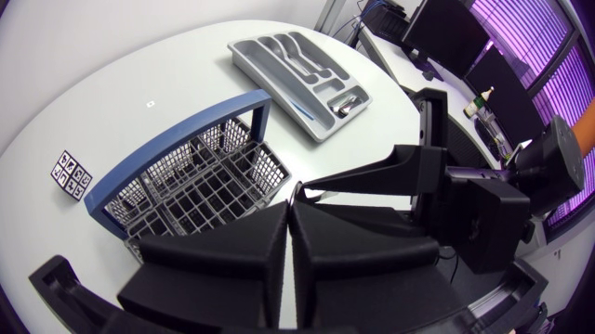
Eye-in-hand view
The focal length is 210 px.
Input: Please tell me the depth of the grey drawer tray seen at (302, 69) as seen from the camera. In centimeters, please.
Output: About 61.0 centimeters from the camera.
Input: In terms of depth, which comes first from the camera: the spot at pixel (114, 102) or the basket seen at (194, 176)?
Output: Pretty sure it's the basket seen at (194, 176).
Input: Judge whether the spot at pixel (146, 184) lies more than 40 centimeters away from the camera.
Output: No.
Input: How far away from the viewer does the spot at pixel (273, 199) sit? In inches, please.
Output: About 14.7 inches from the camera.
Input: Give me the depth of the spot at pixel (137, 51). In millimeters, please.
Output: Maybe 469 millimeters.
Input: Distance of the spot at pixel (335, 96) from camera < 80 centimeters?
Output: Yes.
